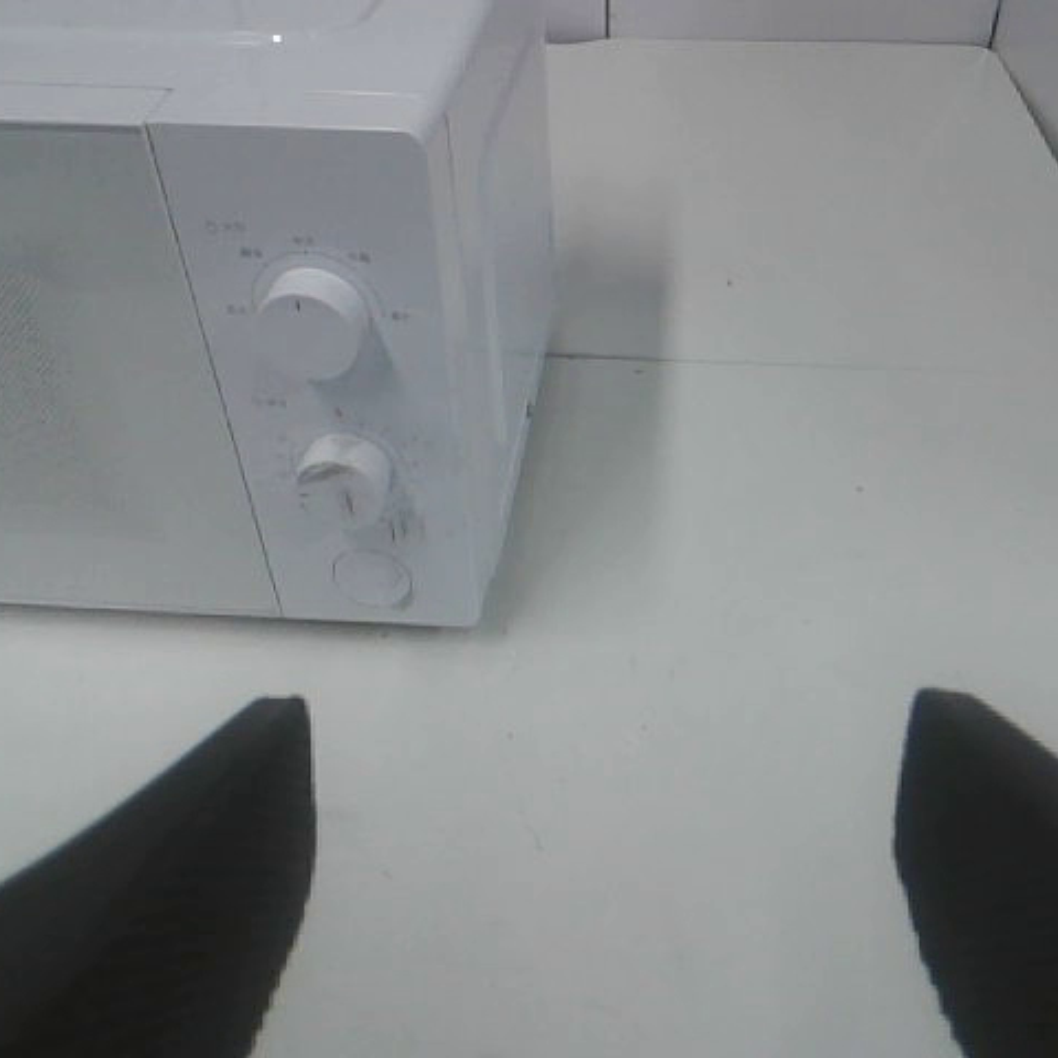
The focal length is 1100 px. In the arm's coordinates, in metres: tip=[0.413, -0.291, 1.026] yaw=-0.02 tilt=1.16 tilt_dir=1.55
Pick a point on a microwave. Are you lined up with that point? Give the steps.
Microwave: at (223, 243)
Going straight down, the gripper lands: below the picture
Offset right in the picture ≈ -0.127 m
Offset up in the picture ≈ 0.272 m
Picture right, in the arm's axes = (cos(yaw), sin(yaw)) = (cos(-0.02), sin(-0.02)) = (1.000, -0.020)
Picture up, in the arm's axes = (-sin(yaw), cos(yaw)) = (0.020, 1.000)
Move = offset right * picture right + offset up * picture up = -0.127 * (1.000, -0.020) + 0.272 * (0.020, 1.000) = (-0.122, 0.275) m
Goal = tip + move = (0.413, -0.291) + (-0.122, 0.275) = (0.291, -0.016) m
Distance to move = sqrt((-0.122)^2 + 0.275^2) = 0.301 m
Lined up (within 0.02 m)? 0.301 >= 0.02, so no
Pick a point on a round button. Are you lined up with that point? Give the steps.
Round button: at (347, 472)
Going straight down, the gripper lands: below the picture
Offset right in the picture ≈ -0.093 m
Offset up in the picture ≈ 0.246 m
Picture right, in the arm's axes = (cos(yaw), sin(yaw)) = (cos(-0.02), sin(-0.02)) = (1.000, -0.020)
Picture up, in the arm's axes = (-sin(yaw), cos(yaw)) = (0.020, 1.000)
Move = offset right * picture right + offset up * picture up = -0.093 * (1.000, -0.020) + 0.246 * (0.020, 1.000) = (-0.088, 0.248) m
Goal = tip + move = (0.413, -0.291) + (-0.088, 0.248) = (0.325, -0.043) m
Distance to move = sqrt((-0.088)^2 + 0.248^2) = 0.263 m
Lined up (within 0.02 m)? 0.263 >= 0.02, so no
